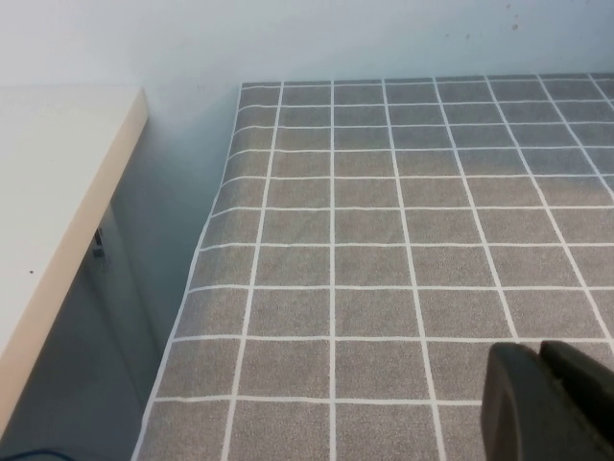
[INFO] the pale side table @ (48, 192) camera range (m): 0.473
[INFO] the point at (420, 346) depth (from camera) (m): 0.322
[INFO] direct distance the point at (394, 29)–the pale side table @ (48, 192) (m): 0.347
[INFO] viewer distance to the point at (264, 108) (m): 0.558
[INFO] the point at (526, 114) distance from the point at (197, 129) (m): 0.335
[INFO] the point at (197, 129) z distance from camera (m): 0.635
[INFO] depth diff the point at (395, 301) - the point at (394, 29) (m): -0.209
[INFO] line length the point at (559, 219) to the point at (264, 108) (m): 0.288
